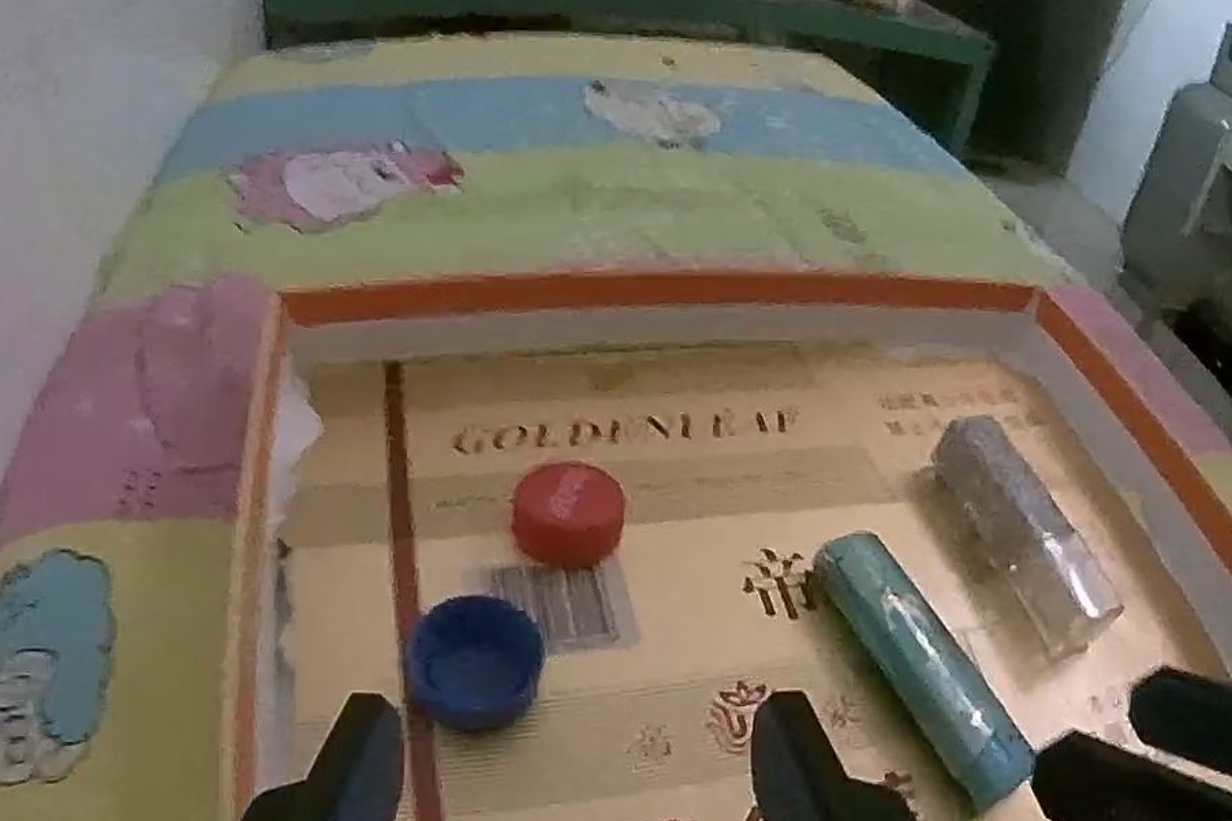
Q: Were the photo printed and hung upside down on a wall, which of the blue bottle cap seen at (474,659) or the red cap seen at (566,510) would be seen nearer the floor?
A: The red cap.
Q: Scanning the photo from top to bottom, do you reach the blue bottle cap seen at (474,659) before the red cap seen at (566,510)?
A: No.
